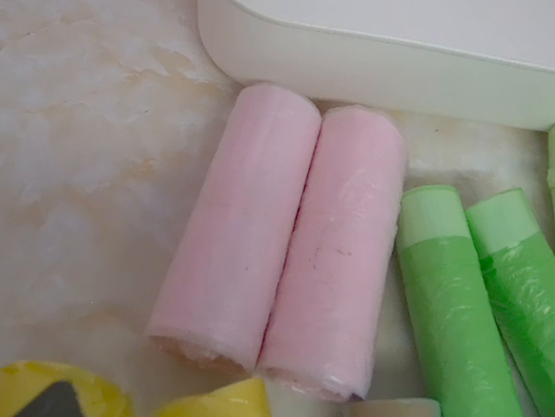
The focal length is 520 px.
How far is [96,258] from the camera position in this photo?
274mm

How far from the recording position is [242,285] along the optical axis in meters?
0.233

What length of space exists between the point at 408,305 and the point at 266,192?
10.3cm

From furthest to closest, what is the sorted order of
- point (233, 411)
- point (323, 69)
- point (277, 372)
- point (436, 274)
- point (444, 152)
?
point (444, 152)
point (323, 69)
point (436, 274)
point (277, 372)
point (233, 411)

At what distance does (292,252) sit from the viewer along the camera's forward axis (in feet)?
0.825

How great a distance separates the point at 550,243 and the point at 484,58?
12.4 cm

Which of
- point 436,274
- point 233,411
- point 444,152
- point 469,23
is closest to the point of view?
point 233,411

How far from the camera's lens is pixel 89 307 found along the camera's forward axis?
26.5 cm

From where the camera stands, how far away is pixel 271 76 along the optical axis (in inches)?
11.85

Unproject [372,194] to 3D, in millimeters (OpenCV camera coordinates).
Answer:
(49, -7, 263)

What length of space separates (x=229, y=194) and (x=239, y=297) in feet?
0.148

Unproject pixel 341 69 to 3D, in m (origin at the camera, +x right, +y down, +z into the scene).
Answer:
(0.037, -0.075, 0.294)

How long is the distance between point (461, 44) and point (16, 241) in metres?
0.312

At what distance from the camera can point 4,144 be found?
0.286 metres

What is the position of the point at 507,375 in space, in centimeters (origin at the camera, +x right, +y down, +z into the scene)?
(10.8, 7.2, 24.9)

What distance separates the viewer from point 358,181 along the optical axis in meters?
0.263

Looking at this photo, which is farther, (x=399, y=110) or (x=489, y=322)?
(x=399, y=110)

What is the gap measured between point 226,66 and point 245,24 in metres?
0.043

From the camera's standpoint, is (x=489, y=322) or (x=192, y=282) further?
(x=489, y=322)

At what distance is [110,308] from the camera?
0.266 meters

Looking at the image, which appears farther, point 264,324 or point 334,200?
point 334,200

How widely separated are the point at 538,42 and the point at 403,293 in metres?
0.241

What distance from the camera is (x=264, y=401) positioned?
22.8cm
